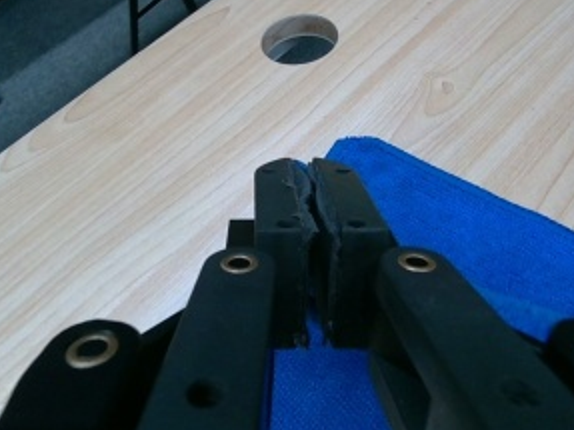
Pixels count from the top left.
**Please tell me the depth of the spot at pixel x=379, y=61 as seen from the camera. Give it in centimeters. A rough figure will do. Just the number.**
26

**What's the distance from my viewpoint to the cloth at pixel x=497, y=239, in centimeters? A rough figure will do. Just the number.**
19

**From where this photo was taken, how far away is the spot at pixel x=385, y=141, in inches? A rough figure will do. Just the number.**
9

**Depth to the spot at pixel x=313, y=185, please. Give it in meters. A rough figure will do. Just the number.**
0.11

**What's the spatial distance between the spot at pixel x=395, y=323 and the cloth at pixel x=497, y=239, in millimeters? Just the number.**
142

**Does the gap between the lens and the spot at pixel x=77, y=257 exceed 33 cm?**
No.

